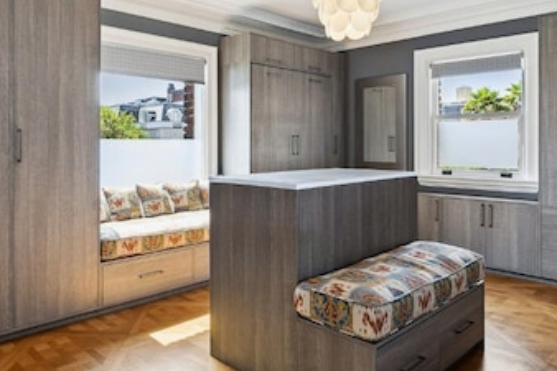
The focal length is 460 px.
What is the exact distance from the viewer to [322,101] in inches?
221

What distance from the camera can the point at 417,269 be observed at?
8.30 feet

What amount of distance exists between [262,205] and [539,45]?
3458mm

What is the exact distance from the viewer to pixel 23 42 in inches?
107

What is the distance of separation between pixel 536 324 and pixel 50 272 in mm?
3333

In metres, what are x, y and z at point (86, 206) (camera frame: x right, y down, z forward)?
(-1.37, 0.15, 3.15)

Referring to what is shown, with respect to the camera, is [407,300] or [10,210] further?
[10,210]

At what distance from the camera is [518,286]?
4.48 metres

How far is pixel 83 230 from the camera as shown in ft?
10.3

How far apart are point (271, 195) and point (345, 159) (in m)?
3.86

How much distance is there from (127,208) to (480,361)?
2.84m

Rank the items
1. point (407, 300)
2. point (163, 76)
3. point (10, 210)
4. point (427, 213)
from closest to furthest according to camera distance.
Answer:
point (407, 300) < point (10, 210) < point (163, 76) < point (427, 213)

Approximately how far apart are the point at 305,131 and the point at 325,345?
11.3ft

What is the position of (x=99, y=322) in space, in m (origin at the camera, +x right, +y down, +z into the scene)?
(-1.28, 0.97, 3.20)

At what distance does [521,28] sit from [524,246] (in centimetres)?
206

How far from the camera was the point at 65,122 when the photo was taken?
297 centimetres

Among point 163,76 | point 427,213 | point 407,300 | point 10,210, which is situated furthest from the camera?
point 427,213

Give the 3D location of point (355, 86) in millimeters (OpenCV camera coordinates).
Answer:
(916, -1251, 5934)

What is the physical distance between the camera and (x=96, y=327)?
3.11m

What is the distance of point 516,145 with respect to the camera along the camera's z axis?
4946 mm

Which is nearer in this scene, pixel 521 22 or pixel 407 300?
pixel 407 300

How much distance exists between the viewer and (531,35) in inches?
185
